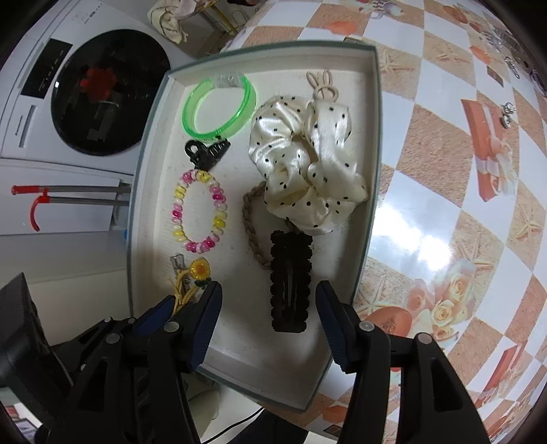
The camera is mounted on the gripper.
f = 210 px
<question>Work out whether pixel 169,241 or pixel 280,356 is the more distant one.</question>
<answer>pixel 169,241</answer>
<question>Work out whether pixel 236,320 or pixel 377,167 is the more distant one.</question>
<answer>pixel 236,320</answer>
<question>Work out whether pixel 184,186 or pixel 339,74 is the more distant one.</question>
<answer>pixel 184,186</answer>
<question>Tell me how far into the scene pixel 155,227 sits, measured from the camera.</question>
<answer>21.2 cm</answer>
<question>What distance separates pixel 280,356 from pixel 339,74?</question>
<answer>25.1 cm</answer>
